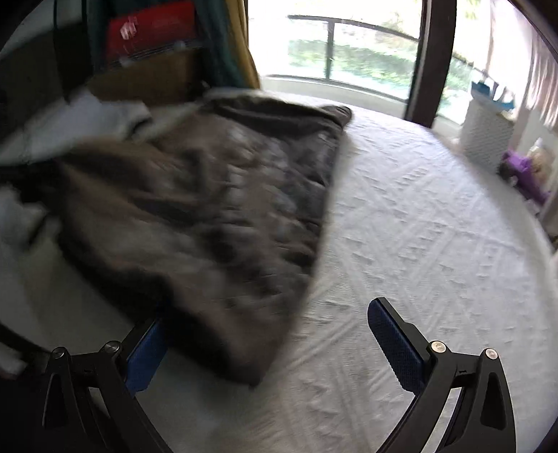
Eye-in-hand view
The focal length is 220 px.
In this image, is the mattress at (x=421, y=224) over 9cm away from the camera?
Yes

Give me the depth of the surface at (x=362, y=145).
Around 29.4cm

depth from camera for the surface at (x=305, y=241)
Around 16.6cm

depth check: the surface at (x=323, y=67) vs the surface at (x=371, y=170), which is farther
The surface at (x=323, y=67)

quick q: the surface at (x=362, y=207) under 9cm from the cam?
No

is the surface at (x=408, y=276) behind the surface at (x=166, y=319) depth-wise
Yes

